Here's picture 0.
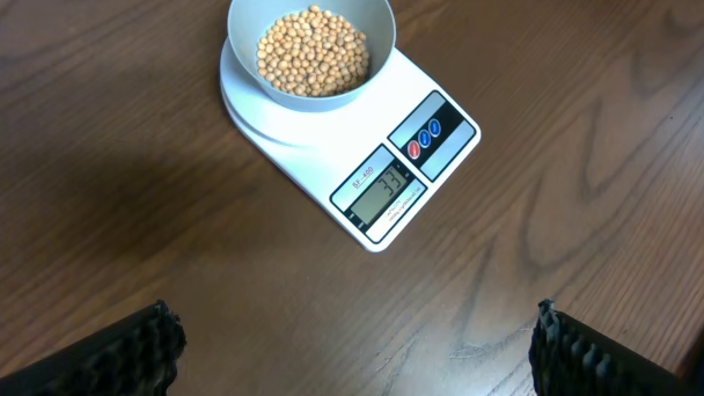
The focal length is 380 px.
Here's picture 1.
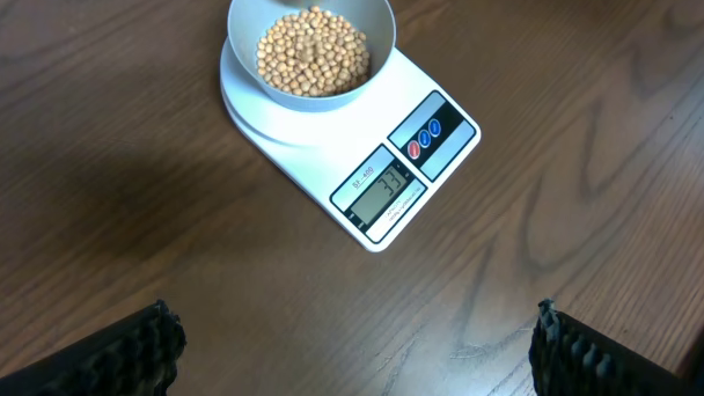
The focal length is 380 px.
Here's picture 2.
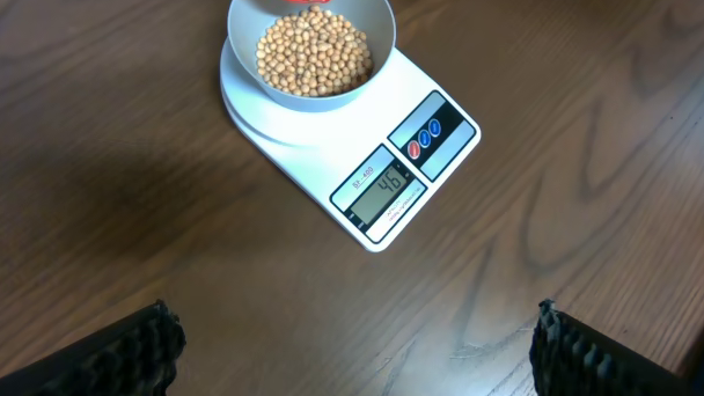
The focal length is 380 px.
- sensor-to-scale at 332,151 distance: 313 mm
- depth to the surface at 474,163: 349 mm
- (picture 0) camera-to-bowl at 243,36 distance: 279 mm
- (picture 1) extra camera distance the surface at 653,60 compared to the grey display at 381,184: 88 mm
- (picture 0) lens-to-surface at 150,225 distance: 307 mm
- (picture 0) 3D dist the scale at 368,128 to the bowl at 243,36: 120 mm
